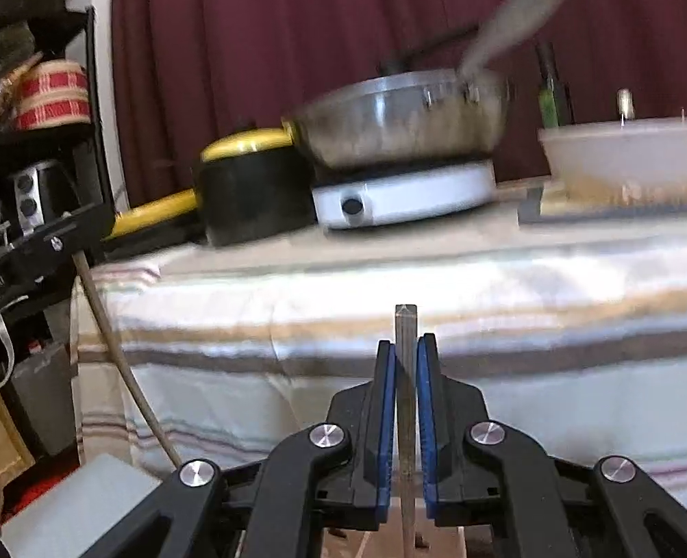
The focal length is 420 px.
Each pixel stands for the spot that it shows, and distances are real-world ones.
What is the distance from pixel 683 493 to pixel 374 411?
40.4 centimetres

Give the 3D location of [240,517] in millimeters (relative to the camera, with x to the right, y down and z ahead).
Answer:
(-21, 46, 70)

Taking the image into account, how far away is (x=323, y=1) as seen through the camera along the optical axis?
2.702ft

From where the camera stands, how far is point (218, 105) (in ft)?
3.321

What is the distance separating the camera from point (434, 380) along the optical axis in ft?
0.324

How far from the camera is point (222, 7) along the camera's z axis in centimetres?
90.0

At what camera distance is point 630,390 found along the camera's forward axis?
0.275 meters

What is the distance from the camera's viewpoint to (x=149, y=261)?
70.9 centimetres

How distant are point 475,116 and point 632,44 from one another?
501mm

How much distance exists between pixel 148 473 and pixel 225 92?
0.890 metres

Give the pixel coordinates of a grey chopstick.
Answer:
(407, 472)

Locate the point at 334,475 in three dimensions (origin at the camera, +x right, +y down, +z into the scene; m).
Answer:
(-0.003, 0.038, 0.076)

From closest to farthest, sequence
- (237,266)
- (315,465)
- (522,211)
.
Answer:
1. (315,465)
2. (522,211)
3. (237,266)

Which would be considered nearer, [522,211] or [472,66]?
[472,66]

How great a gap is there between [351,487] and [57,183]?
3.752 ft

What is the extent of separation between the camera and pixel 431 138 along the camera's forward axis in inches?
17.31

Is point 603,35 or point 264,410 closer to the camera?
point 264,410

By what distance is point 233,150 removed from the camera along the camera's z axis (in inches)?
24.27
